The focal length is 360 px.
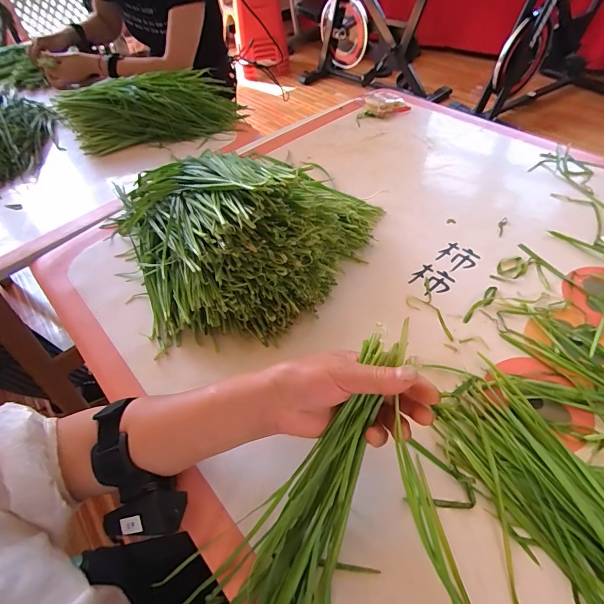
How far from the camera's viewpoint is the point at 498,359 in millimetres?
386

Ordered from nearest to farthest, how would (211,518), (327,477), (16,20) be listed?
1. (327,477)
2. (211,518)
3. (16,20)

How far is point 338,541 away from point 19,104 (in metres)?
1.011

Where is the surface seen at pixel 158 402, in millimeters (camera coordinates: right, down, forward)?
(-125, 88, 317)

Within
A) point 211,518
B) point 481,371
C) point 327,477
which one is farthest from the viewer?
point 481,371

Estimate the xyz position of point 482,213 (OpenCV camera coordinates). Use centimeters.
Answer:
(26.6, -13.0, 53.5)

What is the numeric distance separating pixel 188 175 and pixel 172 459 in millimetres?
309

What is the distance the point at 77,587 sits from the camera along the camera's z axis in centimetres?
24.6

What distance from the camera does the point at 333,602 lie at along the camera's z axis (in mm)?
270

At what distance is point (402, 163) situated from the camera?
627mm

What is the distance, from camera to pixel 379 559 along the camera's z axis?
28.5 centimetres

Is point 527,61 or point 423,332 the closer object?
point 423,332

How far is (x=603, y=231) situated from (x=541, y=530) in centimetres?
40.6

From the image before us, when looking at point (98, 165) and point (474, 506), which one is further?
point (98, 165)

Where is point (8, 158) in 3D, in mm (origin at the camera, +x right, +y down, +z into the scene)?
(-552, -269, 682)

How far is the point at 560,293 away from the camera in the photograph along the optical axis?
432 millimetres

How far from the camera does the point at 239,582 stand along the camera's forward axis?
283 mm

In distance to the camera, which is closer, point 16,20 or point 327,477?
point 327,477

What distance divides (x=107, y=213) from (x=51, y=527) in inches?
18.06

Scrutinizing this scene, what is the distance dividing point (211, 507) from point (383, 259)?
1.139 feet

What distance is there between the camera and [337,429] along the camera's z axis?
11.15 inches

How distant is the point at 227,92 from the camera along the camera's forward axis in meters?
0.818

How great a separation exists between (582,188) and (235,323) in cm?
56.3
